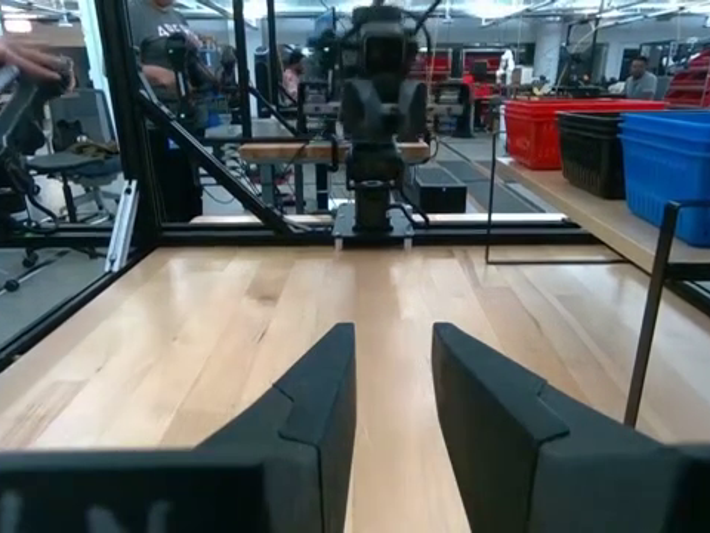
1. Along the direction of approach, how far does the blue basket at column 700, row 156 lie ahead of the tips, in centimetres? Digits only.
18.8
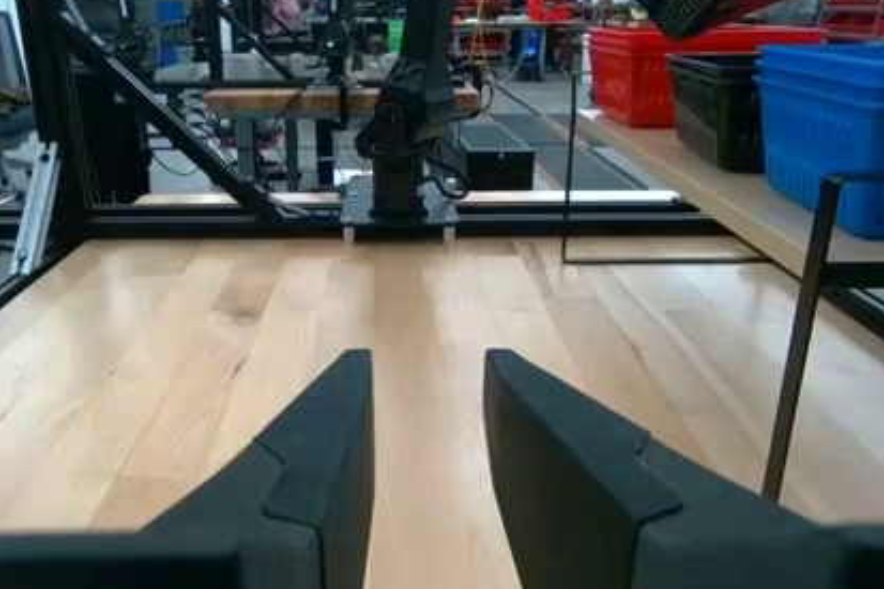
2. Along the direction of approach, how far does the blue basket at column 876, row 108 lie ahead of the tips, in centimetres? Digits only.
18.6
